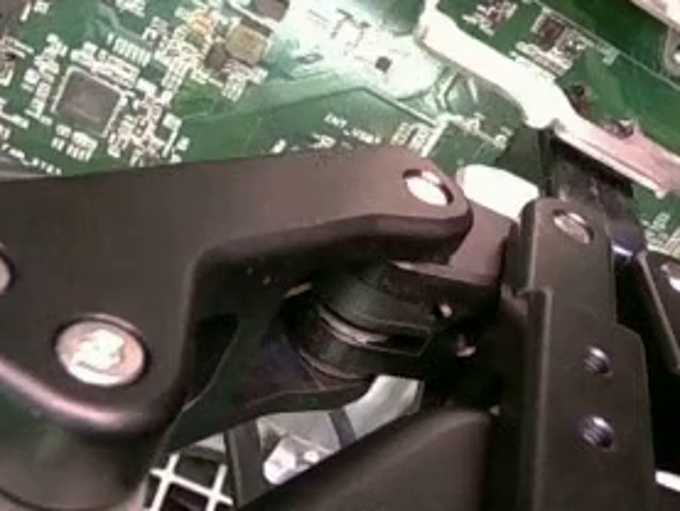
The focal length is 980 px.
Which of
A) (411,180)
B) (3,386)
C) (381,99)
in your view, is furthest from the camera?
(381,99)

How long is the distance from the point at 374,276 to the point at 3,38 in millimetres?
128

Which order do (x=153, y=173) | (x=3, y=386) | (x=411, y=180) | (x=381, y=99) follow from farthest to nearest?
1. (x=381, y=99)
2. (x=411, y=180)
3. (x=153, y=173)
4. (x=3, y=386)

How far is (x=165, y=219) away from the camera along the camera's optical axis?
0.303 ft

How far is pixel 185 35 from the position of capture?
0.201 meters

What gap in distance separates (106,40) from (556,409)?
0.484ft

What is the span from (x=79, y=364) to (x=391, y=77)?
0.138m

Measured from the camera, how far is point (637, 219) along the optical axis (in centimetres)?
14.3

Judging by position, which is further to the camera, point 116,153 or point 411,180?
point 116,153

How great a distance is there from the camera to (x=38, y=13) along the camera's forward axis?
0.203m

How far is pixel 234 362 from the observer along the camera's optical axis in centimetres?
10.5

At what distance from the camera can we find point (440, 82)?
19.9 cm

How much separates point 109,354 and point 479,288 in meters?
0.052

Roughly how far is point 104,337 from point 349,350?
0.042 m

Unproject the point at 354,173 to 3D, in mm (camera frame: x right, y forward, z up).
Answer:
(2, 114, 10)

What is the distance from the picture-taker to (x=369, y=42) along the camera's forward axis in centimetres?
19.7

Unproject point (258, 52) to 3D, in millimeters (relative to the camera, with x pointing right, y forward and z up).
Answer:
(-16, 199, 41)

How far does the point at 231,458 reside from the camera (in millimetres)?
191

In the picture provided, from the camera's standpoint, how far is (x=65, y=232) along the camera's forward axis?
0.279 feet

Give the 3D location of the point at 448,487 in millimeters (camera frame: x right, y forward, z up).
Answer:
(9, 82, -19)

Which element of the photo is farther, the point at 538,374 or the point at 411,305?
the point at 411,305

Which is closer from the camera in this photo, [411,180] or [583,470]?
[583,470]

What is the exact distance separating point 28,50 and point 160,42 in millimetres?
28
